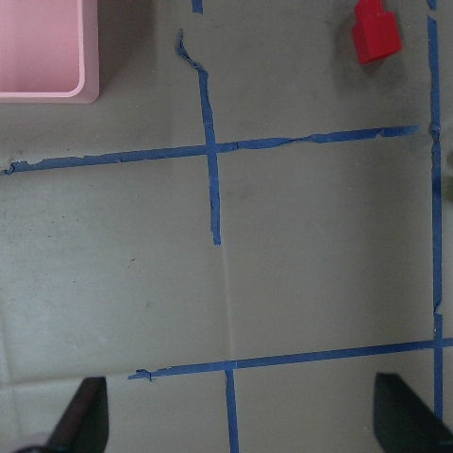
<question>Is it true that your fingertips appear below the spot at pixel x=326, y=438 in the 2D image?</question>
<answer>no</answer>
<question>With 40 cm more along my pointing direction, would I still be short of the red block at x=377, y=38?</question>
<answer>no</answer>
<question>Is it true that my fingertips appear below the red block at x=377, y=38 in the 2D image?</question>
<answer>yes</answer>
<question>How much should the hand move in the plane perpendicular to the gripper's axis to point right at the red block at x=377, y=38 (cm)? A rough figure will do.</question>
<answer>15 to the right / 21 up</answer>
